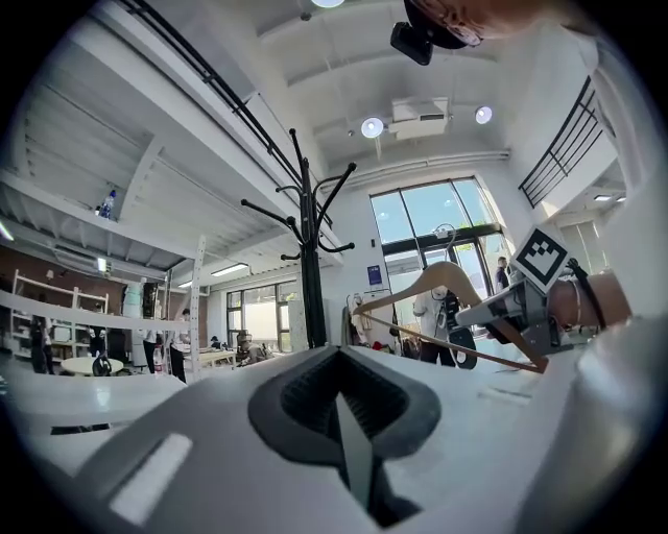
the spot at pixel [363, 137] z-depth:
3.64 m
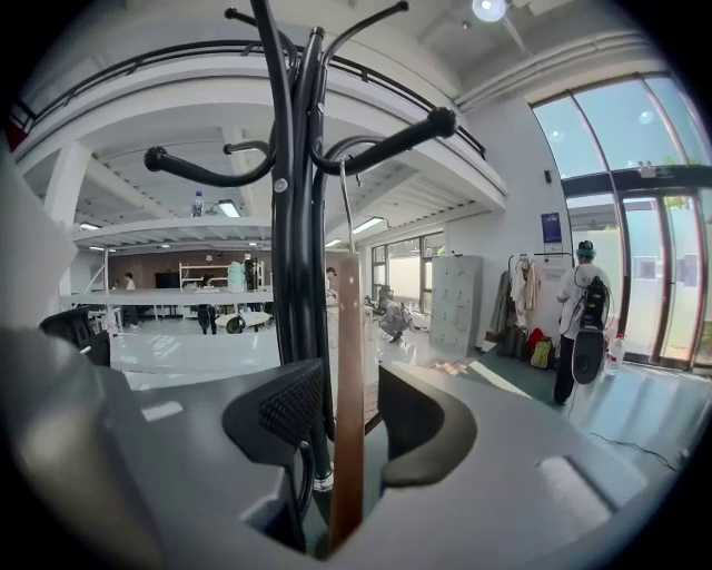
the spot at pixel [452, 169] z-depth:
1.44 m
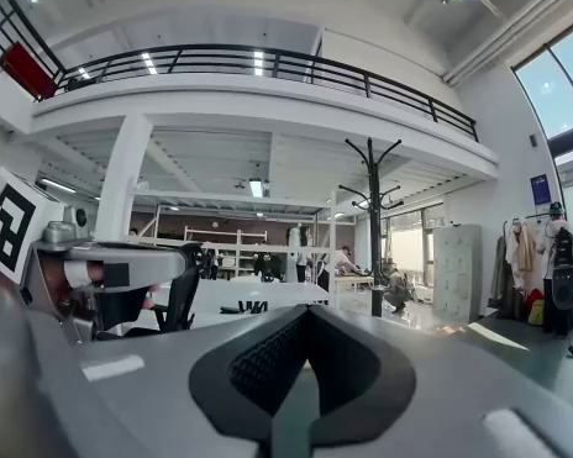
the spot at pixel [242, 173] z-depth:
3.60 m
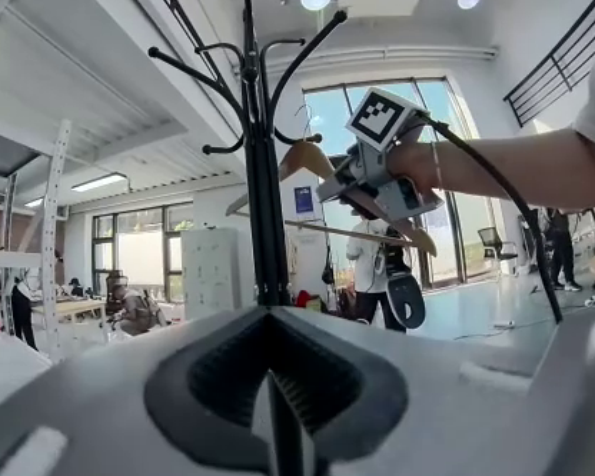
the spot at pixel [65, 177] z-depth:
2.16 m
